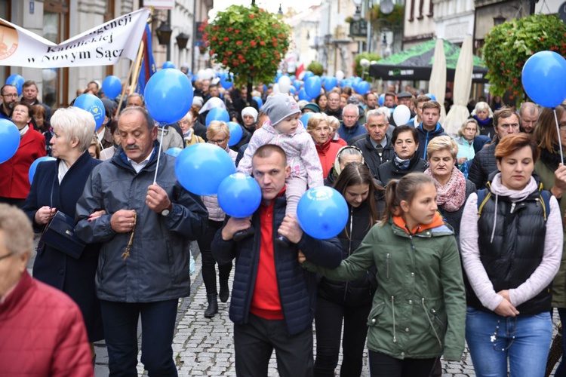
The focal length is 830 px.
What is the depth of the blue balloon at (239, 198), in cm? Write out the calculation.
Opposite edges: (238, 172), (238, 218)
Actual size ≈ 23.8 cm
Size in the image = 218 − 172 = 46 px
Depth = focal length × actual size / size in the image = 830 × 23.8 / 46 = 429.4 cm
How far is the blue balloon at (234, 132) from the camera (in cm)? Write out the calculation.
Opposite edges: (230, 121), (233, 146)
Actual size ≈ 31.5 cm
Size in the image = √((233 − 230)² + (146 − 121)²) = 25 px
Depth = focal length × actual size / size in the image = 830 × 31.5 / 25 = 1045.8 cm
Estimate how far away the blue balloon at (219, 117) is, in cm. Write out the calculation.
Opposite edges: (205, 118), (229, 118)
Actual size ≈ 32.5 cm
Size in the image = 229 − 205 = 24 px
Depth = focal length × actual size / size in the image = 830 × 32.5 / 24 = 1124.0 cm
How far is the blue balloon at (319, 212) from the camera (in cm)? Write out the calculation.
Opposite edges: (322, 185), (322, 240)
Actual size ≈ 27.6 cm
Size in the image = 240 − 185 = 55 px
Depth = focal length × actual size / size in the image = 830 × 27.6 / 55 = 416.5 cm
